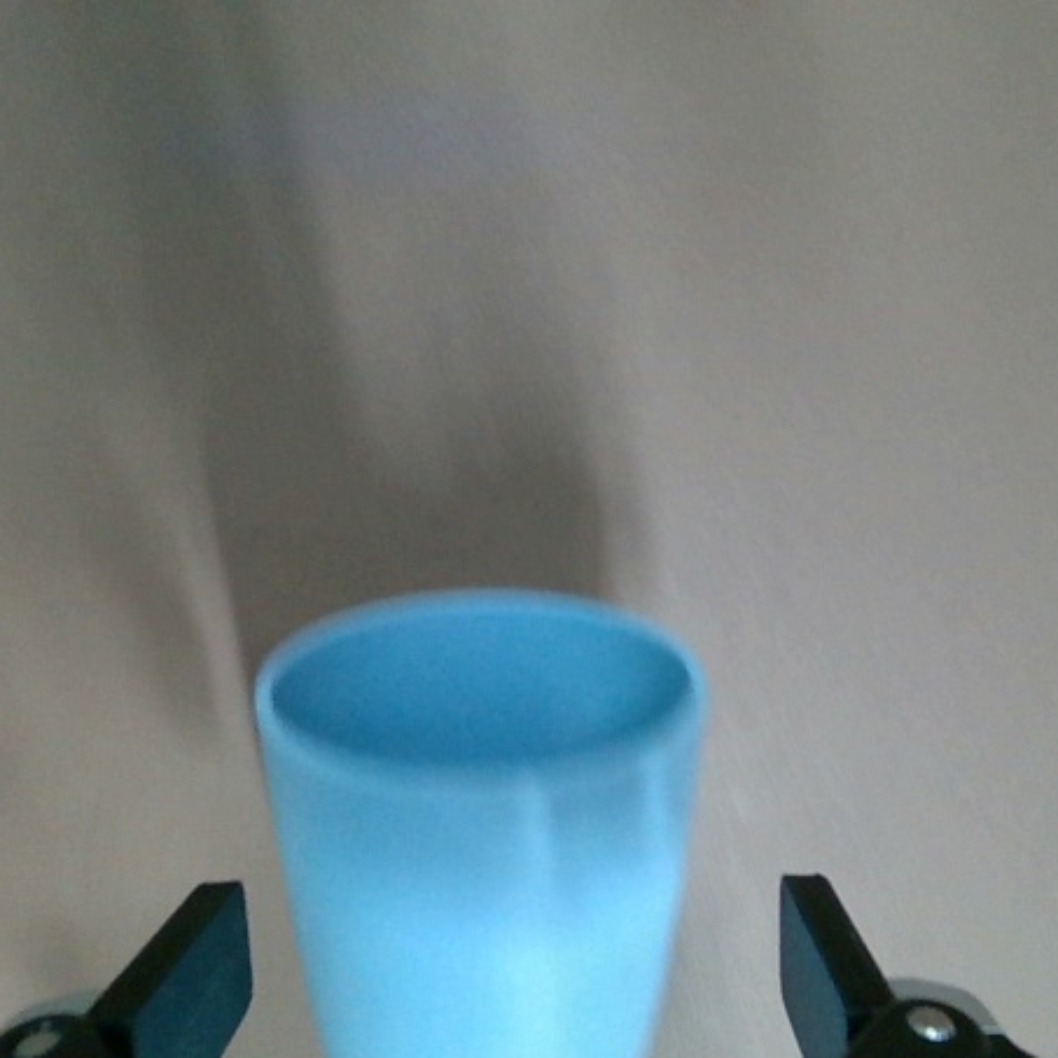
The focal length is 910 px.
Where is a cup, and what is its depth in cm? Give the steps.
Location: (484, 753)
Opposite edges: (281, 855), (683, 855)
Size in pixels = 683 - 281 = 402 px
True size: about 7.8 cm
Depth = focal length * true size / size in pixels = 910 * 7.8 / 402 = 17.7 cm
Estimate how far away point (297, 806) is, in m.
0.153
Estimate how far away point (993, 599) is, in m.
0.211
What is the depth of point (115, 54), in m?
0.175
